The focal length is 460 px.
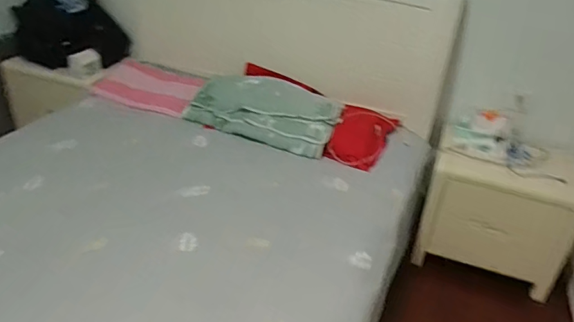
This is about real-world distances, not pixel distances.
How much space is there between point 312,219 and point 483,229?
0.753 metres

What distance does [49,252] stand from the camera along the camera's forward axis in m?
1.357

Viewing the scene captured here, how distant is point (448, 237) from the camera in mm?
1841

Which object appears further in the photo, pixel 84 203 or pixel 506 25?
pixel 506 25

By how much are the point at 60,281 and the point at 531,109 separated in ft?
6.620

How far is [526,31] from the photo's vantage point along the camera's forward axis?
202.5 centimetres

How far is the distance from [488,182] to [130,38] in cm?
172.5

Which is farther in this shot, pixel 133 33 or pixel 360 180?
pixel 133 33

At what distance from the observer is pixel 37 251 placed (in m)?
1.352

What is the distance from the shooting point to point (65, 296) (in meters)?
1.392

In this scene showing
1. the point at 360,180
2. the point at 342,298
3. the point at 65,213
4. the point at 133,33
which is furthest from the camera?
the point at 133,33

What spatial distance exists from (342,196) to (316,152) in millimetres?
215

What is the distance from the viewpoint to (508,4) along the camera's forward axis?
6.641 feet

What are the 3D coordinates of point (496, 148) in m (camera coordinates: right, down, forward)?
(0.838, -0.051, 1.827)

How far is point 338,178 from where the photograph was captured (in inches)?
63.64

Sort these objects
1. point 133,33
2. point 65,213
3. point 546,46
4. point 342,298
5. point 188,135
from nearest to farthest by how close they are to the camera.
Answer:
point 342,298, point 65,213, point 188,135, point 546,46, point 133,33

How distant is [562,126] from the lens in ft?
6.651

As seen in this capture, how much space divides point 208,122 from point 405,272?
3.502ft

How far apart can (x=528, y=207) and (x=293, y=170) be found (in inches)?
36.51

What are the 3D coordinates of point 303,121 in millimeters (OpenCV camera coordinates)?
(63, -150, 1768)

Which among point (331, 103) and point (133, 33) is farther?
point (133, 33)

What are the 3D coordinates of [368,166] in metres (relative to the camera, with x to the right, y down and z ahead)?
(0.298, 0.019, 1.684)

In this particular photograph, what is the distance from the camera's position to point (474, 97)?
2.148m
